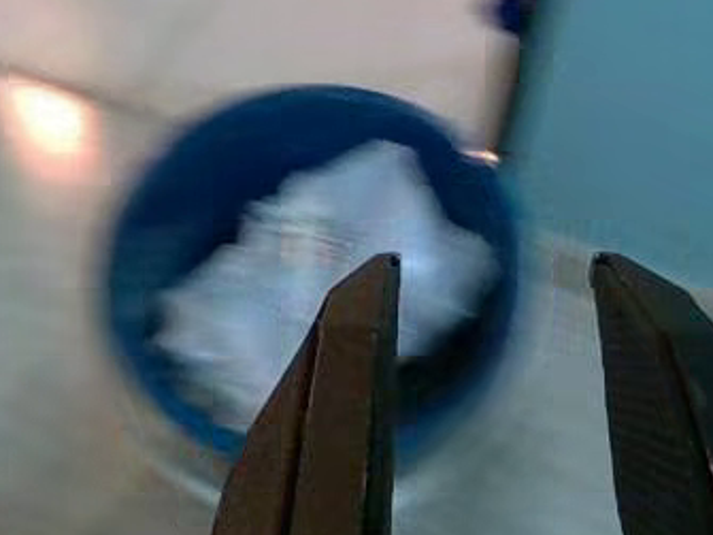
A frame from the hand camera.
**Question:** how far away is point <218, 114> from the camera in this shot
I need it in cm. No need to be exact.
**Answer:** I'd estimate 64 cm.

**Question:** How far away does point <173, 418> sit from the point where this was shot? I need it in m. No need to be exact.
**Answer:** The camera is 0.56 m from point <173, 418>.

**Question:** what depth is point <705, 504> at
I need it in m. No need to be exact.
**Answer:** I'd estimate 0.07 m.

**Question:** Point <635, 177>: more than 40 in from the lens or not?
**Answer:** No

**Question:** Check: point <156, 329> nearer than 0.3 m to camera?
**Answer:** No

